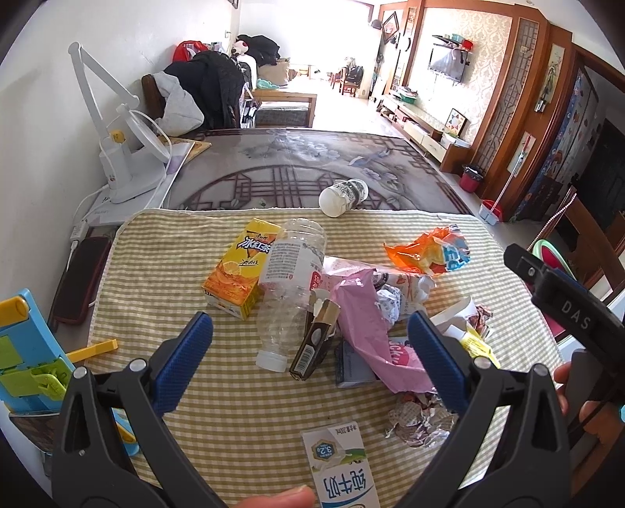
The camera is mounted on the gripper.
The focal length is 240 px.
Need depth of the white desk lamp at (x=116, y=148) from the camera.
About 32.4 cm
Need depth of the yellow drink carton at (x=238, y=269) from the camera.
About 27.4 cm
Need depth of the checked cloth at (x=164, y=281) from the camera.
About 28.3 cm
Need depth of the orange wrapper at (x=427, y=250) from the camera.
About 26.4 cm
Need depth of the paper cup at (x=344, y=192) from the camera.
About 39.1 cm
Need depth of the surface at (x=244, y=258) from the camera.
About 28.5 cm
